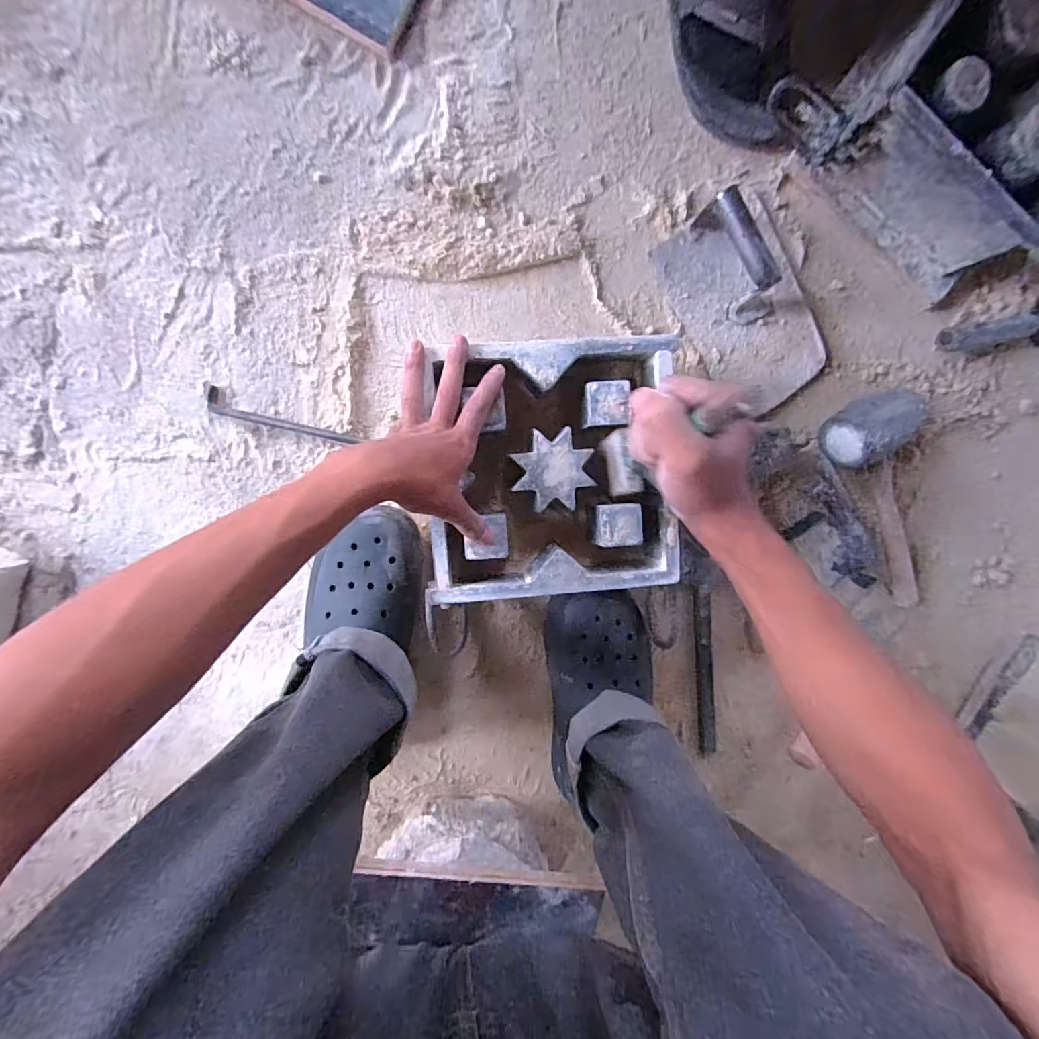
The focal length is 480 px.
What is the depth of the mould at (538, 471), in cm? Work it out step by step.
Edge pixels: (552, 339), (552, 596)
True span ≈ 25.0 cm
Span in pixels = 596 - 339 = 257 px
Depth = focal length * true span / span in pixels = 480 * 25.0 / 257 = 46.7 cm
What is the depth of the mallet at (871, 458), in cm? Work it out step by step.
Edge pixels: (909, 389), (898, 605)
True span ≈ 27.2 cm
Span in pixels = sqrt((909 - 898)^2 + (605 - 389)^2) = 216 px
Depth = focal length * true span / span in pixels = 480 * 27.2 / 216 = 60.4 cm
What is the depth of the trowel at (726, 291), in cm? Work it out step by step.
Edge pixels: (695, 215), (790, 399)
True span ≈ 22.7 cm
Span in pixels = sqrt((790 - 695)^2 + (399 - 215)^2) = 207 px
Depth = focal length * true span / span in pixels = 480 * 22.7 / 207 = 52.6 cm
